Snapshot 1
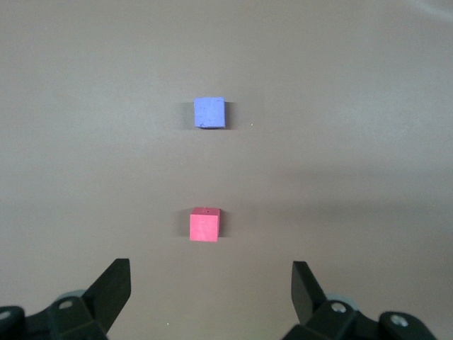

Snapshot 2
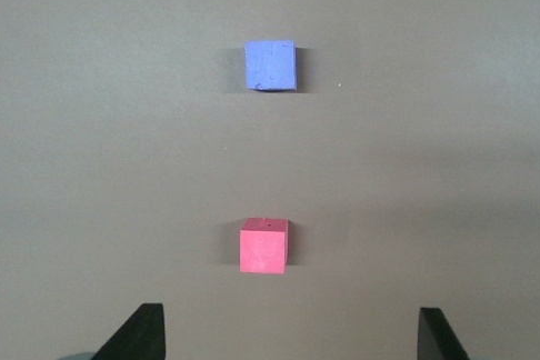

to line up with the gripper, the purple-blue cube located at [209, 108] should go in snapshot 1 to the right.
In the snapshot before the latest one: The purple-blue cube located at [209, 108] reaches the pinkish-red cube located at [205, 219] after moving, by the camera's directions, 1.1 cm to the left, 23.1 cm down and 3.0 cm forward.
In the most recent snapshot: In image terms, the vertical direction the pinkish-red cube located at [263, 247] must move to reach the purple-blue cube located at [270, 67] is up.
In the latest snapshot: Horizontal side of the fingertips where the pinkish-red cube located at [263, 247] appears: left
